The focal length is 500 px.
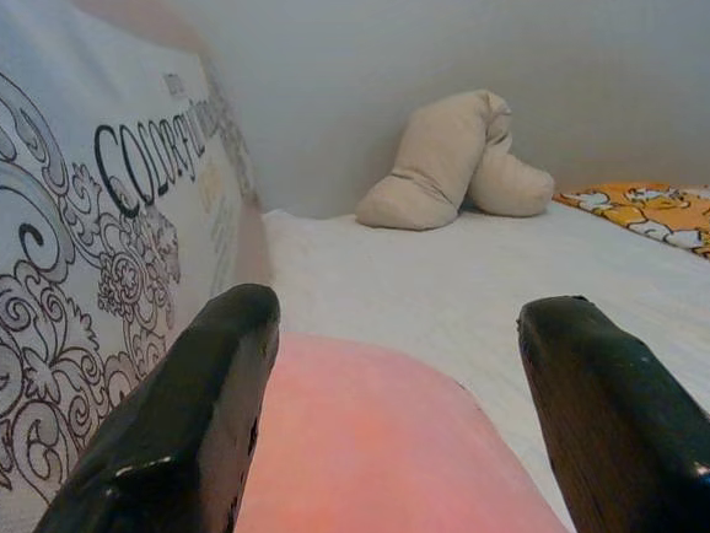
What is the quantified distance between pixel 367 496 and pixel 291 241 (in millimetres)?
899

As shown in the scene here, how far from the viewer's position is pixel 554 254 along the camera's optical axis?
0.982m

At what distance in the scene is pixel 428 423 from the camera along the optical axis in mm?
312

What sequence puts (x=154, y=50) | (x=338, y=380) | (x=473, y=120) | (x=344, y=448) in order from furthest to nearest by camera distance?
(x=473, y=120)
(x=154, y=50)
(x=338, y=380)
(x=344, y=448)

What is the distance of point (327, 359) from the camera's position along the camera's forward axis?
36.8 cm

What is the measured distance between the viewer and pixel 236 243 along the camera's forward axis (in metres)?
0.777

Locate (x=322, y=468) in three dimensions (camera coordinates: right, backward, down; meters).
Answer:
(-0.016, -0.251, 0.101)

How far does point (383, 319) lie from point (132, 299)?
1.642ft

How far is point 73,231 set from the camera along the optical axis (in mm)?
238

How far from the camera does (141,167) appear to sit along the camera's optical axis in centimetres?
37.2

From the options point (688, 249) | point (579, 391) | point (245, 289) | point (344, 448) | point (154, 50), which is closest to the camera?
point (579, 391)

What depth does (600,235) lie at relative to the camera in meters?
1.087

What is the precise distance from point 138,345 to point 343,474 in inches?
5.12

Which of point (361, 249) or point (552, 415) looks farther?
point (361, 249)

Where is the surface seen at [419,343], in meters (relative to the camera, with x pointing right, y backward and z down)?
(0.088, -0.685, 0.104)

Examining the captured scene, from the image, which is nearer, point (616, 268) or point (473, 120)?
point (616, 268)

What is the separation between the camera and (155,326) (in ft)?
1.019

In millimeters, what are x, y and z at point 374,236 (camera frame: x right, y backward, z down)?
(42, -1114, -66)

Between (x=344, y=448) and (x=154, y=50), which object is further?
(x=154, y=50)

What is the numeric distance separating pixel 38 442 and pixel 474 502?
194 millimetres

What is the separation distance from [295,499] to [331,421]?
6.5cm

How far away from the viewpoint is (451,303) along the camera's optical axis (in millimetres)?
796

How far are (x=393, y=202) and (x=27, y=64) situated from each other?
0.951 metres
